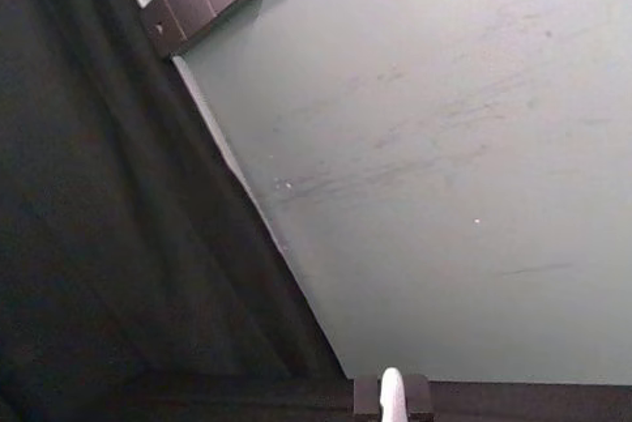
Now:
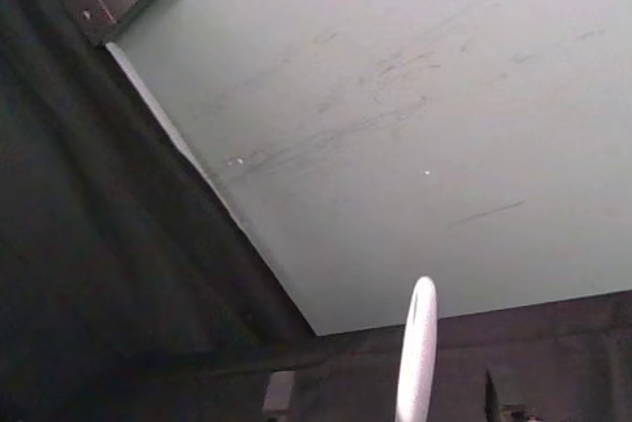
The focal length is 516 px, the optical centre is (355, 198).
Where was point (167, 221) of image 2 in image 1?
[209, 235]
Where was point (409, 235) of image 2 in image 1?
[450, 281]
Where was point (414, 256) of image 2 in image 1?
[453, 305]
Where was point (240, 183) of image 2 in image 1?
[285, 206]
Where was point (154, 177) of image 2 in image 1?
[202, 190]
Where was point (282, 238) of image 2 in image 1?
[319, 265]
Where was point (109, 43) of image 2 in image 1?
[175, 57]
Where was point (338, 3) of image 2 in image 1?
[409, 44]
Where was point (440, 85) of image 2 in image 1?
[502, 137]
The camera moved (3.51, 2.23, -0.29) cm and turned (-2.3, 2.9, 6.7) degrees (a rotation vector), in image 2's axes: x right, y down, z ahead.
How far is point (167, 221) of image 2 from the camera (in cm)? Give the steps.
Same point in image 1: (209, 235)
Lens distortion: small
Without the rotation = (209, 235) rotated by (2.3, -2.9, -6.7) degrees = (185, 233)
Parallax in x = 185 − 167 = 18 px
Pixels from centre = 185 − 355 = -170 px
Depth = (focal length × move right − pixels from centre × move ahead) ÷ parallax = (516 × 3.51 − (-170) × (-0.29)) ÷ 18 = (1811.16 − 49.3) ÷ 18 = 1761.86 ÷ 18 = 97.9 cm
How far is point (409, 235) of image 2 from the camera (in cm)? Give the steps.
Same point in image 1: (450, 281)
Lens distortion: small
Without the rotation = (450, 281) rotated by (2.3, -2.9, -6.7) degrees = (431, 249)
Parallax in x = 431 − 409 = 22 px
Pixels from centre = 431 − 355 = 76 px
Depth = (focal length × move right − pixels from centre × move ahead) ÷ parallax = (516 × 3.51 − 76 × (-0.29)) ÷ 22 = (1811.16 − (-22.04)) ÷ 22 = 1833.2 ÷ 22 = 83.3 cm
